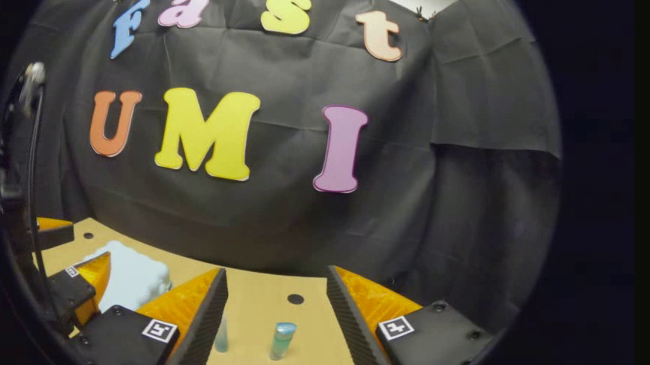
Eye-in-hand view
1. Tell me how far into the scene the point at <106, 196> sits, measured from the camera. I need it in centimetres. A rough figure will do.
around 72 centimetres
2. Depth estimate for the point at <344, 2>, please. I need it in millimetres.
around 817 millimetres
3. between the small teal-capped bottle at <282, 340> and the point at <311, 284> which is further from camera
the point at <311, 284>
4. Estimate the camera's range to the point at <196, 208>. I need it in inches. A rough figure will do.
around 30 inches
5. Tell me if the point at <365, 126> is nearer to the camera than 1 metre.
yep
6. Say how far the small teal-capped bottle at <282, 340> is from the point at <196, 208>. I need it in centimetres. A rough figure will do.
around 58 centimetres
